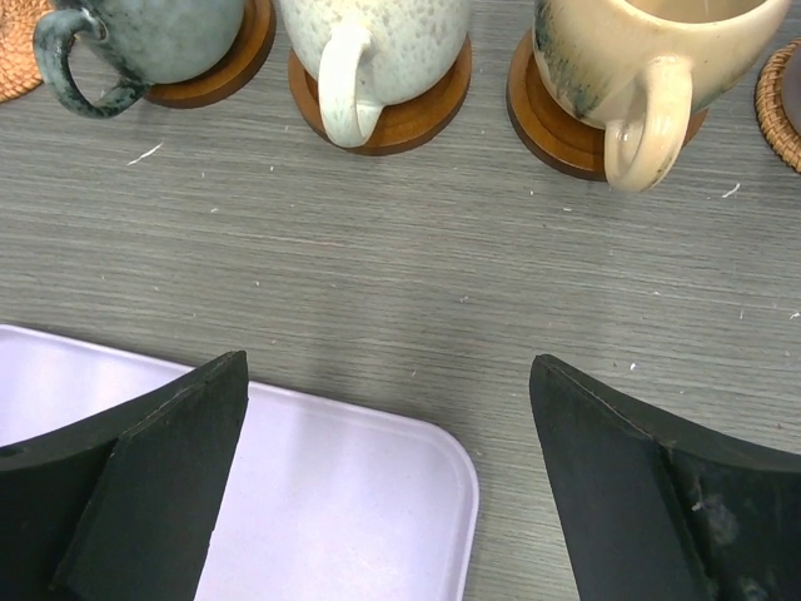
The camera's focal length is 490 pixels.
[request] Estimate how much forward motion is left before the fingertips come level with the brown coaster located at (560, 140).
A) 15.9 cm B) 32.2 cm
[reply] A
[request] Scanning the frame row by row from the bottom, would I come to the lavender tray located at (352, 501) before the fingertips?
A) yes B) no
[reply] A
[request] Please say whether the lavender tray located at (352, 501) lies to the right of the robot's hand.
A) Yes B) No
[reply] B
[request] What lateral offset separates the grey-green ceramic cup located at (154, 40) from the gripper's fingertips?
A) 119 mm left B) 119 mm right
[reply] A
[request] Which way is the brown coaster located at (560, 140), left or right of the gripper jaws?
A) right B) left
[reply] A
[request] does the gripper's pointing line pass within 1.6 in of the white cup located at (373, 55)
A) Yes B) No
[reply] A
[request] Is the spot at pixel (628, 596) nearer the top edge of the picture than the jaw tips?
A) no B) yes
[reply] A
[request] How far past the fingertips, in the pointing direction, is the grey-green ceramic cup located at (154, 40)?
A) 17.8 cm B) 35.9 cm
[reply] A
